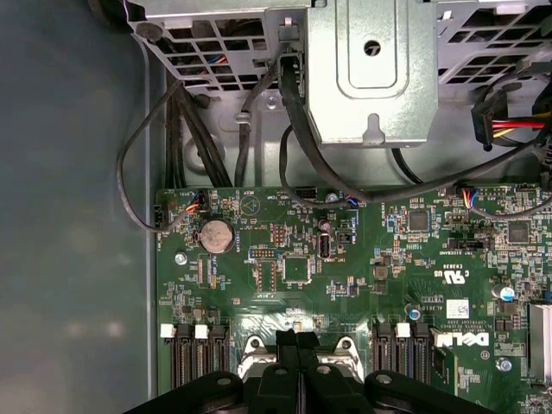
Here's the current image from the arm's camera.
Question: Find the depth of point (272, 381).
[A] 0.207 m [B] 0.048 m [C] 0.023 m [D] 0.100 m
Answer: D

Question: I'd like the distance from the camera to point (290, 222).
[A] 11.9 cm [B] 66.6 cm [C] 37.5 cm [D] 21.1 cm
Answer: D

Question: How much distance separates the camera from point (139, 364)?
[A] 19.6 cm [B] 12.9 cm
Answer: A

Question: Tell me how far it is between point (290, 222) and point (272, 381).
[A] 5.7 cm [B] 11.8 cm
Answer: B

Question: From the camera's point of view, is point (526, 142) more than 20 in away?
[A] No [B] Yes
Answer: A

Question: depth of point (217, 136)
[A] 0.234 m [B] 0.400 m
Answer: A

